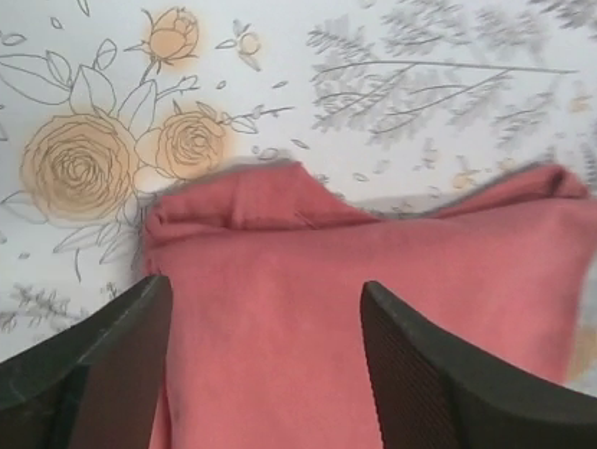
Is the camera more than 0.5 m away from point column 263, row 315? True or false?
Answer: False.
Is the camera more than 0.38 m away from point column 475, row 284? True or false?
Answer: False.
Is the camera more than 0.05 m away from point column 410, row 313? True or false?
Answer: True.
